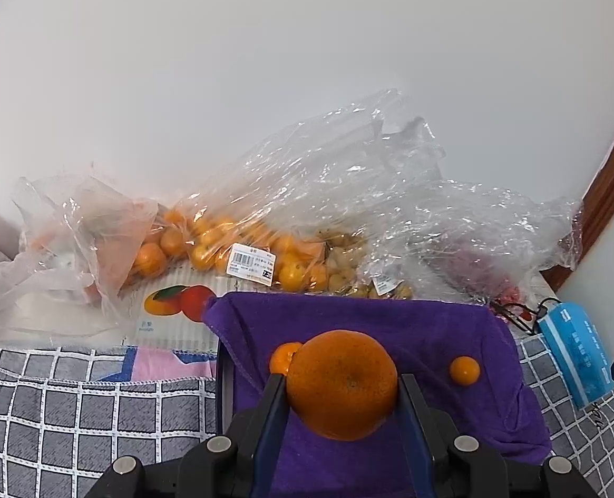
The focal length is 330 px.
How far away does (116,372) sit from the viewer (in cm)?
25.0

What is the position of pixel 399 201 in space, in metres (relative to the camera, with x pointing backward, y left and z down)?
(-0.360, -0.105, -0.056)

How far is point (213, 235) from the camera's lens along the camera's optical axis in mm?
369

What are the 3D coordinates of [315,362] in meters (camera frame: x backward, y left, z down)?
(-0.101, -0.003, 0.037)

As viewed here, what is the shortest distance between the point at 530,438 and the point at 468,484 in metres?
0.312

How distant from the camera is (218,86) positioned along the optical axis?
32.9cm

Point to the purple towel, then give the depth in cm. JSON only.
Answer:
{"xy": [399, 335], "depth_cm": 34.1}

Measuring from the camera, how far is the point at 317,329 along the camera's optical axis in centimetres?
32.7

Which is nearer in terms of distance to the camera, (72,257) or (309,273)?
(72,257)

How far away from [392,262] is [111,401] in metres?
0.328

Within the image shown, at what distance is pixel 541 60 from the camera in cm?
31.8

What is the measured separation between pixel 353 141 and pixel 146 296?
10.72 inches

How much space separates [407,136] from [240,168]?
0.213 m

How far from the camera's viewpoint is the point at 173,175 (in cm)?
38.7

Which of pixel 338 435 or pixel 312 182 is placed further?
pixel 312 182

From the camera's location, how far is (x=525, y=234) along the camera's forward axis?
0.830 feet

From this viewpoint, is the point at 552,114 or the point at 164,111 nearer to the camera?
the point at 164,111

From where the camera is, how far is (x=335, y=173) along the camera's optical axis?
1.186 ft

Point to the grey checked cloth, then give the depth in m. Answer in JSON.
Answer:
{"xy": [83, 440], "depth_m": 0.194}
